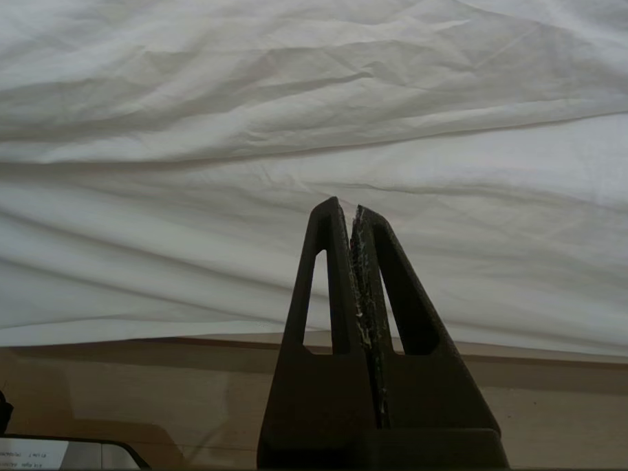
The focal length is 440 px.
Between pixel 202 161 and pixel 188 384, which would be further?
pixel 188 384

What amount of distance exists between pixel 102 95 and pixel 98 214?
0.124 metres

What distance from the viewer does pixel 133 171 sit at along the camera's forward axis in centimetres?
34.3

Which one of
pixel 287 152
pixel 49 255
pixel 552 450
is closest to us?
pixel 287 152

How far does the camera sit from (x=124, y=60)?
282mm

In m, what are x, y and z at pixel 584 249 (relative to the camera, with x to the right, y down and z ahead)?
(0.227, 0.012, 0.368)

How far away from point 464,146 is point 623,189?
0.431 feet

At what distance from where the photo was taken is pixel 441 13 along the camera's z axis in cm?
28.1

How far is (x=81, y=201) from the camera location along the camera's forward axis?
37.4 cm

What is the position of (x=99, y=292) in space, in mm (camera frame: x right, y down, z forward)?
(-222, 59, 459)

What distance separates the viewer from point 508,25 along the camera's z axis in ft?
0.941

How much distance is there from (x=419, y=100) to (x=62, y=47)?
0.760 ft

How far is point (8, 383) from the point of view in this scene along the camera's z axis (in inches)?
31.20

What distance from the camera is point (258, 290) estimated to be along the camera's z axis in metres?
0.431

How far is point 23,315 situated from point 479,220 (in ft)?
1.570

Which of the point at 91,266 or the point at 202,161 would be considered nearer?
the point at 202,161

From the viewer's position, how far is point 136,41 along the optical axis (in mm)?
278
